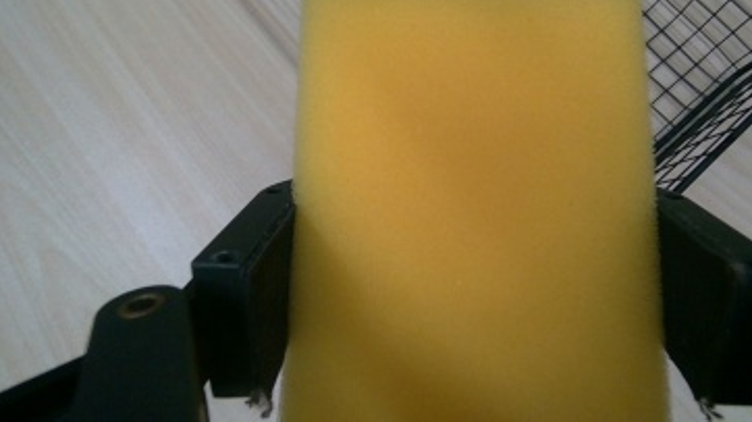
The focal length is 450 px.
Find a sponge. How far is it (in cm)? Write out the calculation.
Location: (470, 194)
Edge pixels: (296, 201), (653, 201)
Size in the image = 653 − 296 = 357 px
Real size ≈ 6.4 cm
Depth = focal length × real size / size in the image = 450 × 6.4 / 357 = 8.1 cm
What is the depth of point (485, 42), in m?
0.080
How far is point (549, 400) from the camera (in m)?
0.075
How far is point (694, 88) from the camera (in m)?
0.236
